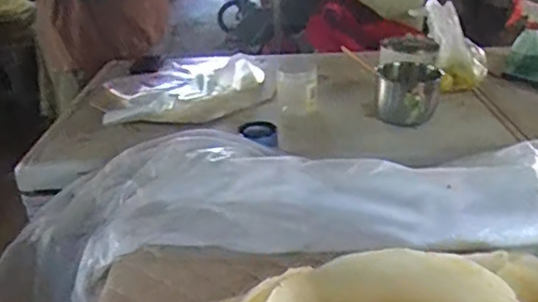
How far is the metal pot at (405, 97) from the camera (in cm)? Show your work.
Endpoints: (375, 93), (440, 93)
True span ≈ 13.8 cm
Apparent span = 440 - 375 = 65 px
Focal length ≈ 570 px
Distance = focal length × true span / apparent span = 570 × 13.8 / 65 = 121.0 cm
